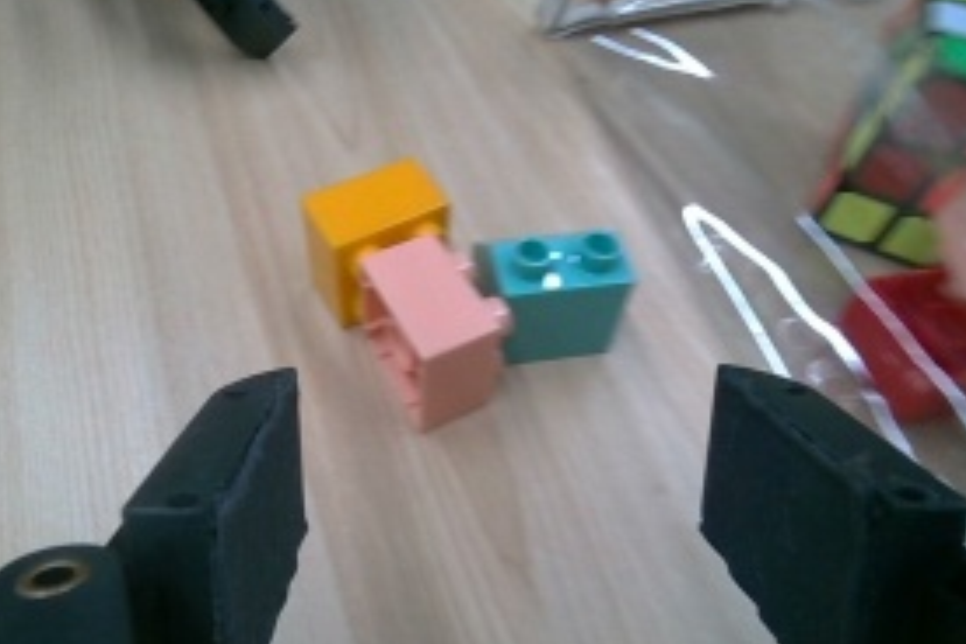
Question: Sweeping your eyes across this photo in one direction, from which side, left or right, should you start so that the orange brick at (376, 225) is seen before the teal brick at (554, 295)?
(A) right
(B) left
Answer: (B) left

Question: If a horizontal line sweeps down the photo from its top edge, which would it touch first, the orange brick at (376, 225) or the pink brick at (435, 327)?
(A) the pink brick
(B) the orange brick
Answer: (B) the orange brick

Question: If the image were mirrored left-to-right, which side would the teal brick at (554, 295) be on relative to the orange brick at (376, 225), right or left?
(A) right
(B) left
Answer: (B) left

